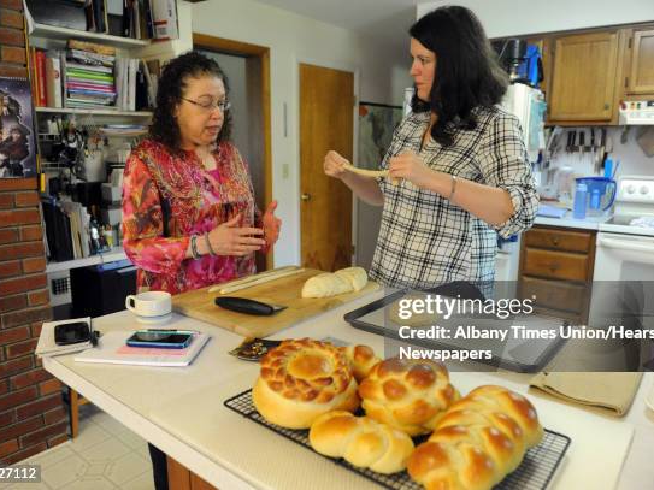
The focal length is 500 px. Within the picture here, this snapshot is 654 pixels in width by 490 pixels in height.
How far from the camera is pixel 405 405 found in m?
0.64

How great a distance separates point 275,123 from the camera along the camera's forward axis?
3829mm

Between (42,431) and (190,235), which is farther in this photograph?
(42,431)

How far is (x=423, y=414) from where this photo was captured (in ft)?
2.09

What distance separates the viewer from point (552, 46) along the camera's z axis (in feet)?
11.0

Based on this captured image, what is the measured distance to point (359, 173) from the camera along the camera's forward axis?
4.88 ft

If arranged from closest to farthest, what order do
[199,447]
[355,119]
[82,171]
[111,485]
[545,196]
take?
[199,447] → [111,485] → [82,171] → [545,196] → [355,119]

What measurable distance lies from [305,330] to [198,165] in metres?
0.65

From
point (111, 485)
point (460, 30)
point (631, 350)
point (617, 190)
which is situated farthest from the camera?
point (617, 190)

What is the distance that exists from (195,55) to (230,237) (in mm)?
589

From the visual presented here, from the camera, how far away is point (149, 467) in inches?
79.1

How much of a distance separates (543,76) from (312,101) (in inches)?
68.5

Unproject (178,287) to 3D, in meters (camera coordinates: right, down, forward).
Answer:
(-0.43, 0.12, 1.43)

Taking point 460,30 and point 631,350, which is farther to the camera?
point 460,30

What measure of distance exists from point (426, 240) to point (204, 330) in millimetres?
650

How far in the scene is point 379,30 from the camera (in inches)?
175

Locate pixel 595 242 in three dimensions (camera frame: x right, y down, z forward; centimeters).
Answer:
(161, -1, 304)

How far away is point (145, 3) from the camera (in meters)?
2.45

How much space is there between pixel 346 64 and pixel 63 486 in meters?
3.78

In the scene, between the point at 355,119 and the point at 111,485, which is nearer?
the point at 111,485

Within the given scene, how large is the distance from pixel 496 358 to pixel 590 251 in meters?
2.50

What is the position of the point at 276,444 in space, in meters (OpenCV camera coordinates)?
(-0.07, 0.27, 0.68)

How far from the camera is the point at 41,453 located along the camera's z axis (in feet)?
6.88
